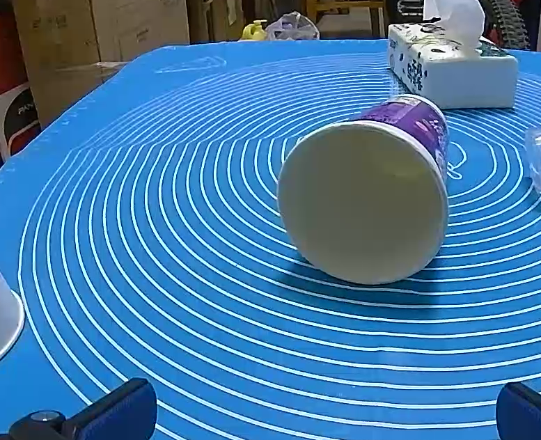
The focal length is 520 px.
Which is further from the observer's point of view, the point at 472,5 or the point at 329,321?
the point at 472,5

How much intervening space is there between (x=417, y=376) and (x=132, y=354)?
0.126 meters

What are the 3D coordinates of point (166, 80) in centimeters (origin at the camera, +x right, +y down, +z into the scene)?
(-12.0, -15.9, 57.2)

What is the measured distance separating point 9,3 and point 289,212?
1.153 meters

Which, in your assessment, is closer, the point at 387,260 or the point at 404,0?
the point at 387,260

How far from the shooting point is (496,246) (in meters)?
0.268

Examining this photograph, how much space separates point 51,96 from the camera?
3.680 ft

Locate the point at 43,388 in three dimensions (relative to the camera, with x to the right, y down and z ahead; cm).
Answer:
(-10.5, 7.3, 21.1)

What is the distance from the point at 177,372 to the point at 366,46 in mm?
528

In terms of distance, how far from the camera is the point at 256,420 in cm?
19.0

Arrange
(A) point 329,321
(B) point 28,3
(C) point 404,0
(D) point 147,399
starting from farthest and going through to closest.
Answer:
1. (C) point 404,0
2. (B) point 28,3
3. (A) point 329,321
4. (D) point 147,399

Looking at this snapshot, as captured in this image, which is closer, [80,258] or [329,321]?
[329,321]

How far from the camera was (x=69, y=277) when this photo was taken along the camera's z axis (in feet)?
0.918

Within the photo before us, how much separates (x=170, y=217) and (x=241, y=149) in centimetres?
9.9

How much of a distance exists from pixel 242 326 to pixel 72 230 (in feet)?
0.496

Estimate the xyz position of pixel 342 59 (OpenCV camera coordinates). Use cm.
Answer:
(8.1, -18.8, 58.4)

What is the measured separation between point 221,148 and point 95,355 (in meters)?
0.210

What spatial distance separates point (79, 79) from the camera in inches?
42.08

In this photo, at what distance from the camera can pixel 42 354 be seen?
230 mm

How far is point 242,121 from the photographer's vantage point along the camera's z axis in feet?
1.460

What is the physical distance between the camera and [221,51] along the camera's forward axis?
65.9 cm

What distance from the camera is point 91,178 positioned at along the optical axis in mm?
381

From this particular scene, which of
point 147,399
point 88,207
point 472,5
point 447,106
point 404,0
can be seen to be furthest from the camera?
point 404,0
